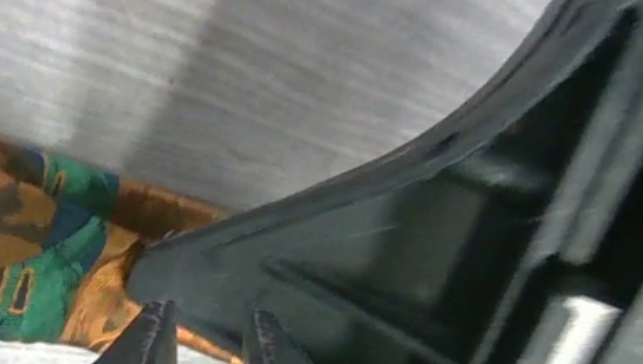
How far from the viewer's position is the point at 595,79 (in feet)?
0.44

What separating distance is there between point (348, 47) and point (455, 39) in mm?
48

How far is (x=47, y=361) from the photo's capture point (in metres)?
0.19

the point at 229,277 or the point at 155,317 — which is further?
the point at 229,277

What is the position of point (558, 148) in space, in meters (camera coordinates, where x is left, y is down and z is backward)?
(-0.042, -0.006, -0.140)

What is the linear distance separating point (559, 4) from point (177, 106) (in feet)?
0.31

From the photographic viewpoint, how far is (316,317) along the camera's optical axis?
160 mm

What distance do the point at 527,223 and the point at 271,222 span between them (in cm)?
5.2

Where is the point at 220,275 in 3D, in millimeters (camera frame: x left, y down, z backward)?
(23, 21, -162)

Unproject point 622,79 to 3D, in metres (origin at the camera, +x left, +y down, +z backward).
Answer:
(-0.049, -0.017, -0.129)

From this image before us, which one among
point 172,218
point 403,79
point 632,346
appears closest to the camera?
point 632,346

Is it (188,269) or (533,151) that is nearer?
(533,151)

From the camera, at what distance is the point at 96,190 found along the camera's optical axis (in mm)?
174

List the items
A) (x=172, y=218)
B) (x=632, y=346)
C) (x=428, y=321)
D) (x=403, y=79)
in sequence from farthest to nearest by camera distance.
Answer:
(x=403, y=79) → (x=172, y=218) → (x=428, y=321) → (x=632, y=346)

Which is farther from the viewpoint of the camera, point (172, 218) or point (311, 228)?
point (172, 218)

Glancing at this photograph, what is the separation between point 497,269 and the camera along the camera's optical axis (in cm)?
14.9

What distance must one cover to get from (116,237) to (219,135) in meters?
0.05

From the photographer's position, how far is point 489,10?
26.1 cm

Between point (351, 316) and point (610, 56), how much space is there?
0.07m

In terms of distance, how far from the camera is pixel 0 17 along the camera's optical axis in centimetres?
15.7

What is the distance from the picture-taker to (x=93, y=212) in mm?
173

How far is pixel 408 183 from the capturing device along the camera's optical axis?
0.480 ft

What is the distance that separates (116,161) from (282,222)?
0.181 ft
